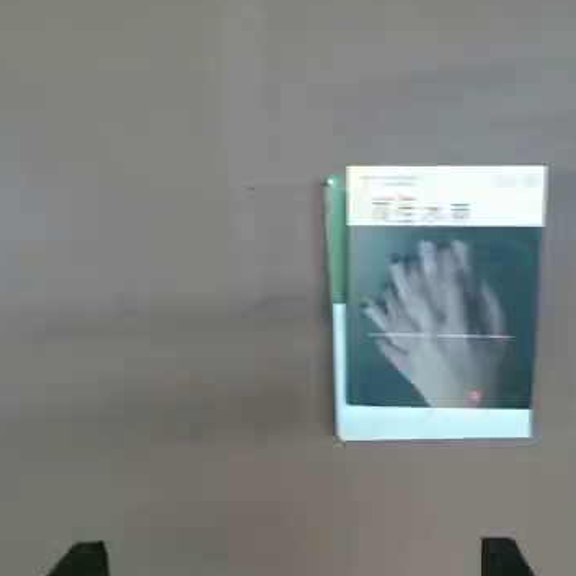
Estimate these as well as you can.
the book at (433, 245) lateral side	Right.
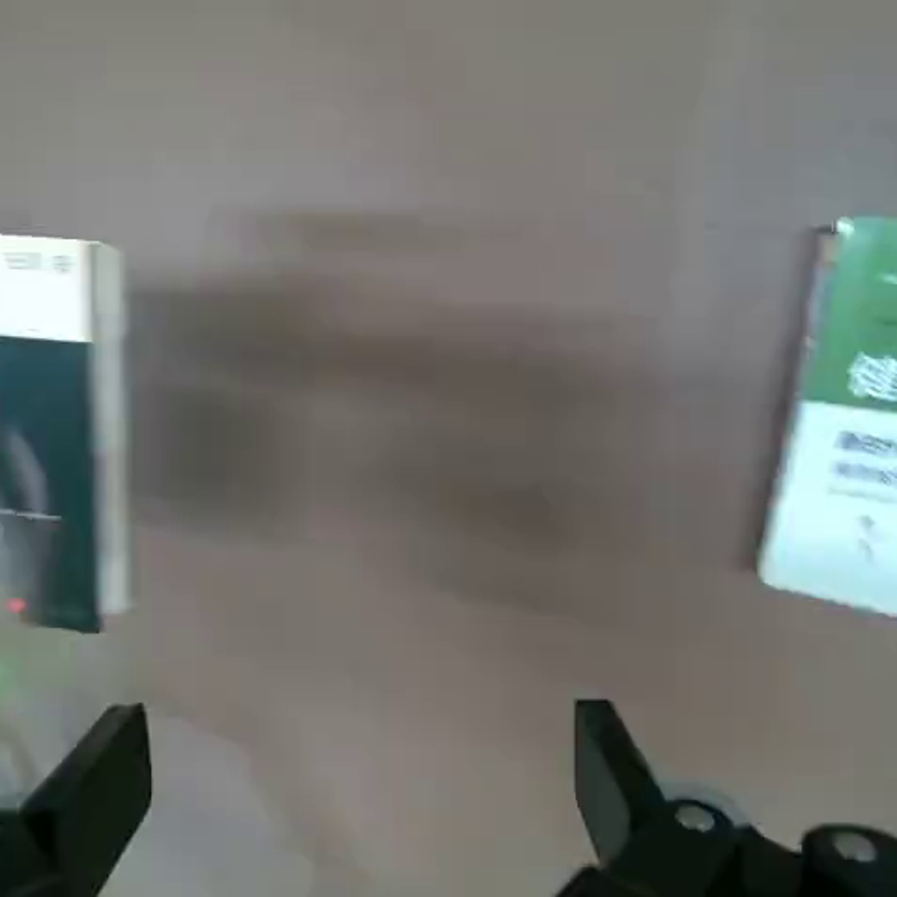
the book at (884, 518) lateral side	Right.
